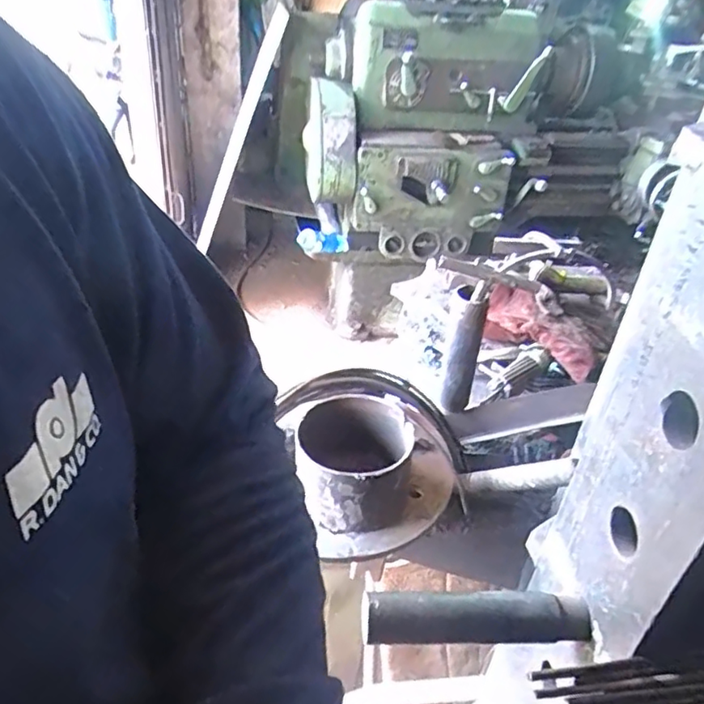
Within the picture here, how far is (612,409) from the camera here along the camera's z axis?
1.280 ft

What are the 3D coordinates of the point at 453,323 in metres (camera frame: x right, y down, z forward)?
(0.116, -0.033, 0.678)

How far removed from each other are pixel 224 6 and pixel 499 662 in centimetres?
235.1

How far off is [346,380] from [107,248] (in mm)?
448

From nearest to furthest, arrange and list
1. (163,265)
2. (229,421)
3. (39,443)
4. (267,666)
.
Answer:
(39,443), (267,666), (163,265), (229,421)

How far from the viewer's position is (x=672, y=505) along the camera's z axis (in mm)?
322

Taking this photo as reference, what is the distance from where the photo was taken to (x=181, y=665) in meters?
0.24

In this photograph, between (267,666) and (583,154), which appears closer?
(267,666)

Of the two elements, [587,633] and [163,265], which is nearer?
[163,265]

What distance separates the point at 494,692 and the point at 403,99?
5.610 feet

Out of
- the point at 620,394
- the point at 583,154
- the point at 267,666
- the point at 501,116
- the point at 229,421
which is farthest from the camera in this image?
the point at 583,154

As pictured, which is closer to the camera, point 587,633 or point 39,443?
point 39,443

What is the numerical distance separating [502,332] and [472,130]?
1.25 meters

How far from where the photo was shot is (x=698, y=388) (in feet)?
1.00

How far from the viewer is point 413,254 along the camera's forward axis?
217.7 centimetres

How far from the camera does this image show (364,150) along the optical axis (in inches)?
75.83

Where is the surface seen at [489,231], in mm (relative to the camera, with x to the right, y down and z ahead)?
(481, -421, 2079)

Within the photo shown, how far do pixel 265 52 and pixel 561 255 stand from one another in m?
1.84

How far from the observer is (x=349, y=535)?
550 millimetres

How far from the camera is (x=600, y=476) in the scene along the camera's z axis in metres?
0.40

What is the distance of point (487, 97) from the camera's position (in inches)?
69.24

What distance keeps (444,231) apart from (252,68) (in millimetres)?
1148

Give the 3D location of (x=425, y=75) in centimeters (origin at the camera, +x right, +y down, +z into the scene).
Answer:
(23.3, -87.9, 188.6)
